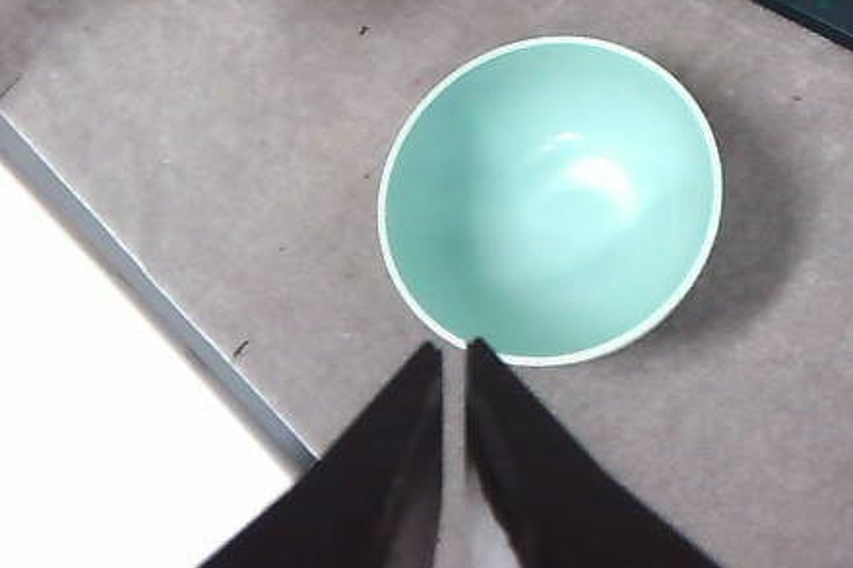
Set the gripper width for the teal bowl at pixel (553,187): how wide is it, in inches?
4.6 in
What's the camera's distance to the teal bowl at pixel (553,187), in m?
0.355 m
